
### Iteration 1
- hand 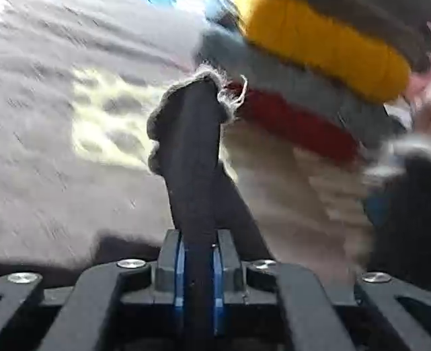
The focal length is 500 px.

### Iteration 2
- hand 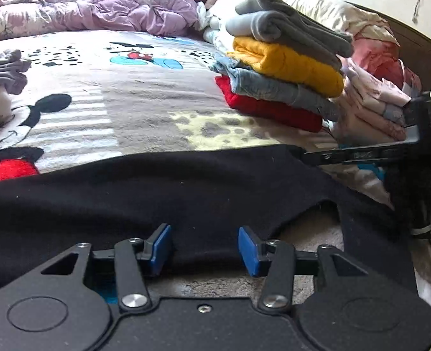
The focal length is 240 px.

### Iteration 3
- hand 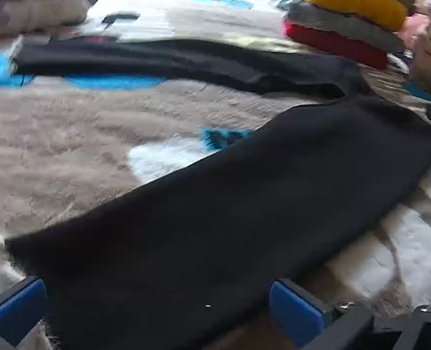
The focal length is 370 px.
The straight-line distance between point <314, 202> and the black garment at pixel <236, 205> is 2.3 inches.
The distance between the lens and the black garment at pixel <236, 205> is 9.0 inches.
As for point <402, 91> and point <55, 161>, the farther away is point <402, 91>.
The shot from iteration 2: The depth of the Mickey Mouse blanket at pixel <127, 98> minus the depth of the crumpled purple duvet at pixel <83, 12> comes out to -20.2 inches.
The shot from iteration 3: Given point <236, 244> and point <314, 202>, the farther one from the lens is point <314, 202>.
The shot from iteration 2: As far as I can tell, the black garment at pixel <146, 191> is 7.0 inches from the camera.
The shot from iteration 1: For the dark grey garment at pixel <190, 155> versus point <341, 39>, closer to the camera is the dark grey garment at pixel <190, 155>.
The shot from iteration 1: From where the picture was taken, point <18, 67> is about 16.2 inches away.
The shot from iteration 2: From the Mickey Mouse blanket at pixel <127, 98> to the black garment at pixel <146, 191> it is 7.8 inches.
